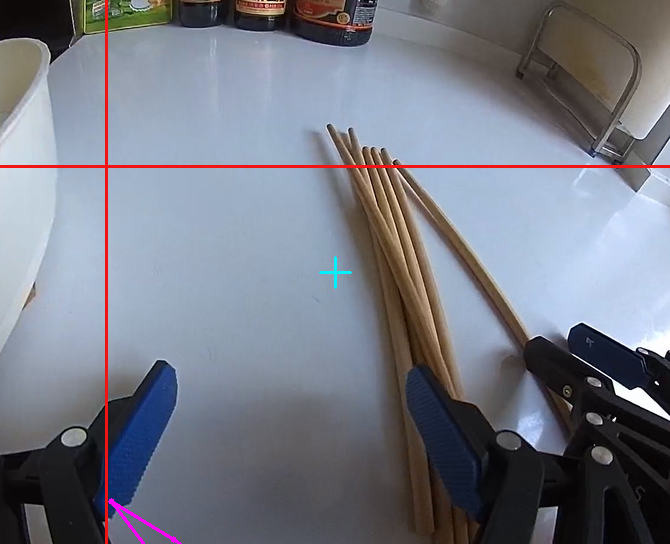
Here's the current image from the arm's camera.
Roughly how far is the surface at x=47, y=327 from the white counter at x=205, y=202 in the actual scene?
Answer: about 4.1 in
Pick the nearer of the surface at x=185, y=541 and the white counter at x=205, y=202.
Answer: the surface at x=185, y=541
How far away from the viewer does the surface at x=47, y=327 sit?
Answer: about 4.6 in
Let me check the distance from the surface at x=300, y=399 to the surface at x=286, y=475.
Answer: about 1.2 in
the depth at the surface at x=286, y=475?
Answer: about 4.5 in
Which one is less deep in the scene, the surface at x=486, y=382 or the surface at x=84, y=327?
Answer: the surface at x=84, y=327
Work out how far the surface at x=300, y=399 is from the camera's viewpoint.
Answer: about 5.2 in
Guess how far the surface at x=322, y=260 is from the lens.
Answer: about 6.8 in
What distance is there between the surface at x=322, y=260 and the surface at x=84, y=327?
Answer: about 4.5 in
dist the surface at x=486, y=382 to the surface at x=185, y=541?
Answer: about 5.7 in
